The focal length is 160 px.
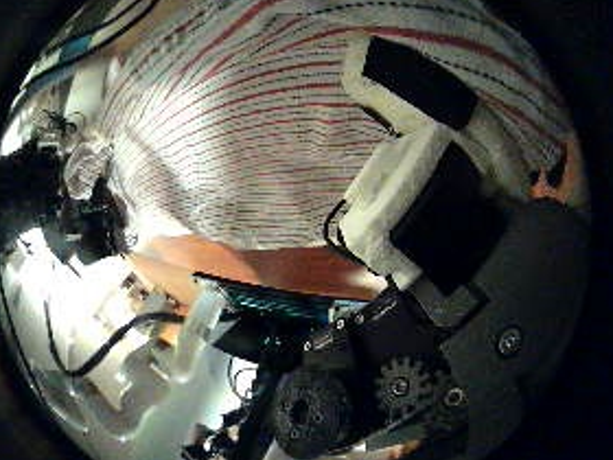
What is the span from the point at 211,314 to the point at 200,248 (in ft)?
0.993

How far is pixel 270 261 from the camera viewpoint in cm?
23.2

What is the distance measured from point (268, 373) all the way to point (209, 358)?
542mm

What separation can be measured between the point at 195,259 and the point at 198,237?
0.082 metres

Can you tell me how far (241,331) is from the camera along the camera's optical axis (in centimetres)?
52.8

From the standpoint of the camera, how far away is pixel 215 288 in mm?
461

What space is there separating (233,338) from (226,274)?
1.221 ft

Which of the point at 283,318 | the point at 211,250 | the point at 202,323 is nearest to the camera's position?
the point at 211,250

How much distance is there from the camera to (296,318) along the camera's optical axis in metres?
0.484

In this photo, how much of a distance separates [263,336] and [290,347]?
123mm

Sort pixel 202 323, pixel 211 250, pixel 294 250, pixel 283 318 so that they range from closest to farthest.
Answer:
pixel 294 250
pixel 211 250
pixel 202 323
pixel 283 318

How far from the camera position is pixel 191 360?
31.6 cm

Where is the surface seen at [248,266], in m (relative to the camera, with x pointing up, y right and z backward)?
(-0.059, -0.093, -0.254)

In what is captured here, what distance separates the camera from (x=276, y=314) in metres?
0.498

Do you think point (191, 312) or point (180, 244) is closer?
point (180, 244)

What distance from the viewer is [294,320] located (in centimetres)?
50.2

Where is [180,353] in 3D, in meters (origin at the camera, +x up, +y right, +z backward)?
(-0.352, -0.337, -0.307)

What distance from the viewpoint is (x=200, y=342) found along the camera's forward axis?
362mm

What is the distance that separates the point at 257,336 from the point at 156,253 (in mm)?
433

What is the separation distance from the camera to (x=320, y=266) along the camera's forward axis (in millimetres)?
215

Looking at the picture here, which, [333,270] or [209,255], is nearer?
[333,270]

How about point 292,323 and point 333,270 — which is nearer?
point 333,270

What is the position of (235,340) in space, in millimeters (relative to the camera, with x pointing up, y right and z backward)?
(-390, -238, -477)
